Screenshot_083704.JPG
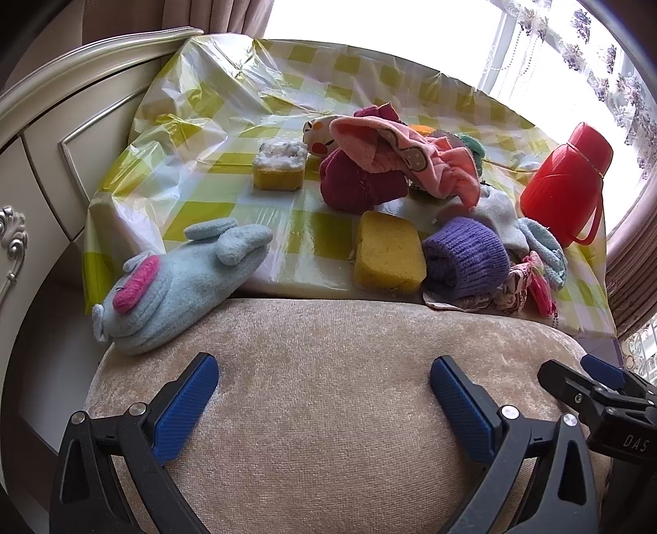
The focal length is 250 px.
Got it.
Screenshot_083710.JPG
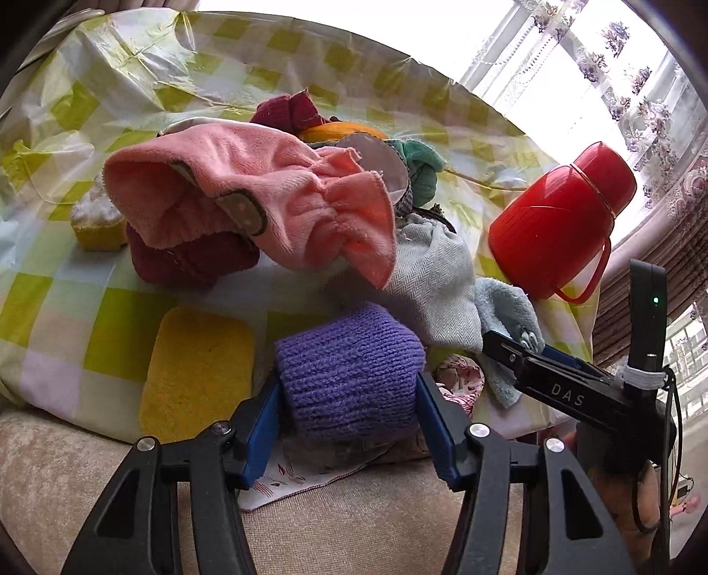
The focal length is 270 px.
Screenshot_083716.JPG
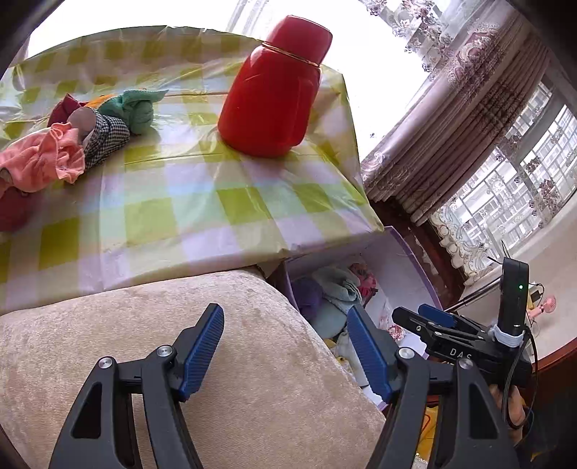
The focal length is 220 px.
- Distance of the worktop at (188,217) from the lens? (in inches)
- 8.7 in
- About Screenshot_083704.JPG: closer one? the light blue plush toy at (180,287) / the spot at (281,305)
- the light blue plush toy at (180,287)
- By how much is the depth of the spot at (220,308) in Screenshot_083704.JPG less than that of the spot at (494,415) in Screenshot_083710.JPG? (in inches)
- 1.7 in
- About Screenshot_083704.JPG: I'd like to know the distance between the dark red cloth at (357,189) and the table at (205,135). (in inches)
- 8.9 in
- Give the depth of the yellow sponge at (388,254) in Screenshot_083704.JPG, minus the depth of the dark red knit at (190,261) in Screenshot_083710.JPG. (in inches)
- 2.2 in
